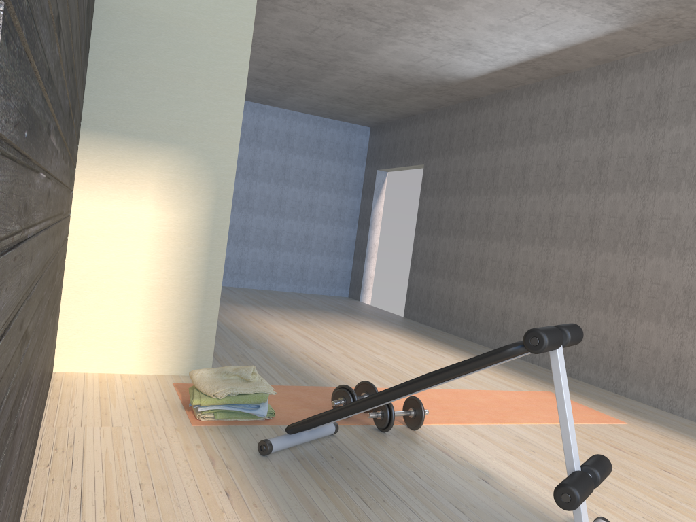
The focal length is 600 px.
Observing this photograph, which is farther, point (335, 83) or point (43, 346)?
point (335, 83)

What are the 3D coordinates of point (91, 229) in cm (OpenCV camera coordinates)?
(-144, -18, 338)

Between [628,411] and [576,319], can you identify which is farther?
[576,319]

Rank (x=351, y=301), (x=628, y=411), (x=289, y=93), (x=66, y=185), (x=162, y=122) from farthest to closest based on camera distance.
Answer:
(x=351, y=301)
(x=289, y=93)
(x=628, y=411)
(x=162, y=122)
(x=66, y=185)

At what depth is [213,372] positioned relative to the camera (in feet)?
10.2

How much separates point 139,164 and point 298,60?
346 cm

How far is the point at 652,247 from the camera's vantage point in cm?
465

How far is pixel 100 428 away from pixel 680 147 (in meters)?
4.34

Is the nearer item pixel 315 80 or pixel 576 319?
pixel 576 319

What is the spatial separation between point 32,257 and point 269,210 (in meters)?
8.04

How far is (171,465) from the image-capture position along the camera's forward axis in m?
2.31

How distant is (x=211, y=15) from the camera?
3.53 meters

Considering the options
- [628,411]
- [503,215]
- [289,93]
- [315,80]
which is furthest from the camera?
[289,93]

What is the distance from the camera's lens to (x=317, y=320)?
671 cm

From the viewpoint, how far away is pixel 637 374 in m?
4.65

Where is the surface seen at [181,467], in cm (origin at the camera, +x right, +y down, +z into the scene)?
(-64, 79, 231)

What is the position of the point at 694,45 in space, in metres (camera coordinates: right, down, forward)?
(2.59, -1.61, 4.50)

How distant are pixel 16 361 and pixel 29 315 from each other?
0.66 feet

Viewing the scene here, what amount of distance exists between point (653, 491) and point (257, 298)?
5.98 metres

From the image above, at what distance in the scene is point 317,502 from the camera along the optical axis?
7.09 feet

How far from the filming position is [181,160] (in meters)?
3.54

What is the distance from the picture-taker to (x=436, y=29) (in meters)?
5.00

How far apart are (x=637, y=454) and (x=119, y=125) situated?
3.38 m
